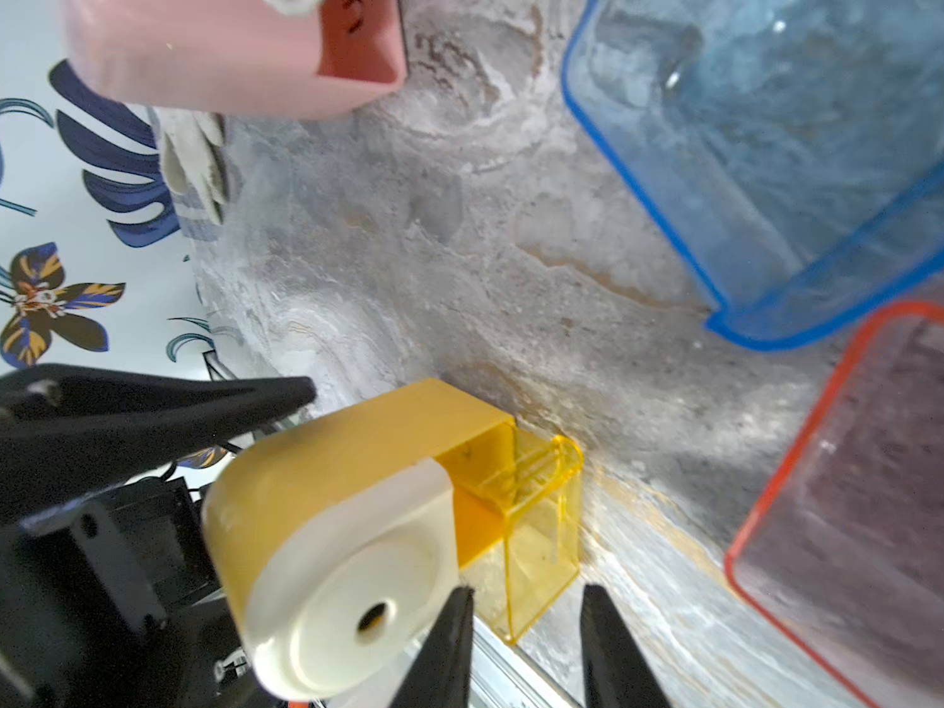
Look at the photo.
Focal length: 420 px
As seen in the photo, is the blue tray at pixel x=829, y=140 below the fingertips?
no
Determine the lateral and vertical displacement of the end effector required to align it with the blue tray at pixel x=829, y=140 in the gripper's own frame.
right: 4.8 centimetres / up: 8.8 centimetres
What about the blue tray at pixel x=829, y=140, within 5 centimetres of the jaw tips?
no
